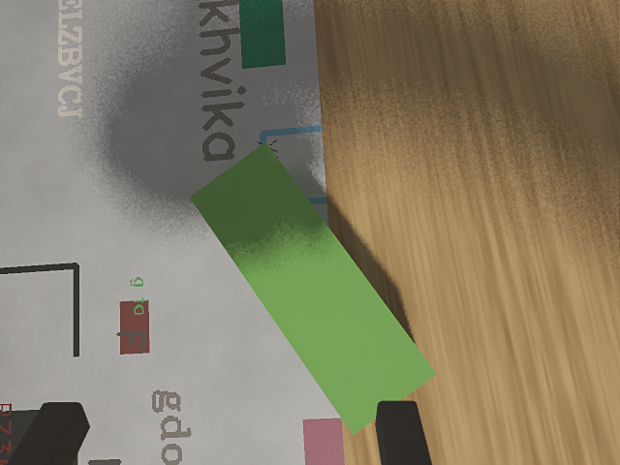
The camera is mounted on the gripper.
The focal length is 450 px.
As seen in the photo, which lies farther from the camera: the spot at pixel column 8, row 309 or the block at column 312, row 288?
Of the pair the spot at pixel column 8, row 309 and the block at column 312, row 288, the one farther out is the spot at pixel column 8, row 309.

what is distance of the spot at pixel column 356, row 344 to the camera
Measured from the camera, the spot at pixel column 356, row 344 is 0.194 m away.

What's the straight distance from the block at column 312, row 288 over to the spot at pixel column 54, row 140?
The estimated distance from the spot at pixel column 54, row 140 to the block at column 312, row 288 is 0.187 m.

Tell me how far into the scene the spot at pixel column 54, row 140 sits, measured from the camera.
From the lens, the spot at pixel column 54, row 140 is about 0.271 m away.

